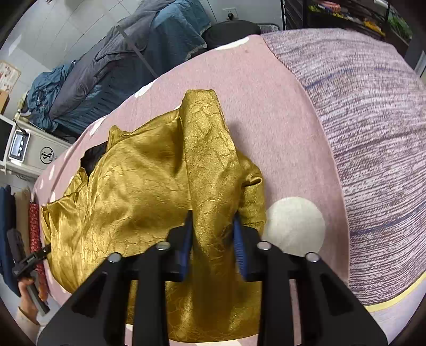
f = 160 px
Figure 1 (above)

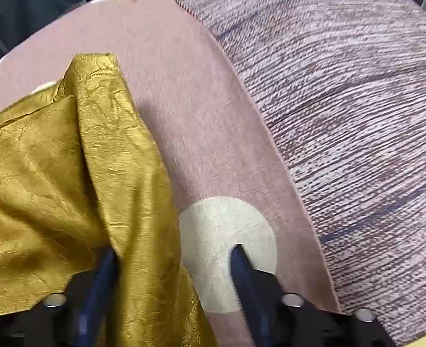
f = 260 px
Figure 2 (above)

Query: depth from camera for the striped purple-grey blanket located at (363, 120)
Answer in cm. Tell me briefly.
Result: 15.4 cm.
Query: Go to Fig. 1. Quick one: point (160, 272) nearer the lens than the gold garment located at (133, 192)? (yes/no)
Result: yes
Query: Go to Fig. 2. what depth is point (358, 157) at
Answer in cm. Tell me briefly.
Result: Point (358, 157) sits about 15.3 cm away.
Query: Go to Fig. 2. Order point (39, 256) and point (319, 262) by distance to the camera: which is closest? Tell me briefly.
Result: Point (39, 256) is in front.
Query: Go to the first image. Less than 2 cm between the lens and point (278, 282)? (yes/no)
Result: no
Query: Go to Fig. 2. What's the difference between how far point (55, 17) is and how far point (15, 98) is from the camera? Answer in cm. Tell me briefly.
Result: Close to 33.9 cm.
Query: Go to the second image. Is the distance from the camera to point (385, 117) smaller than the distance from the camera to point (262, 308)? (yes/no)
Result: no
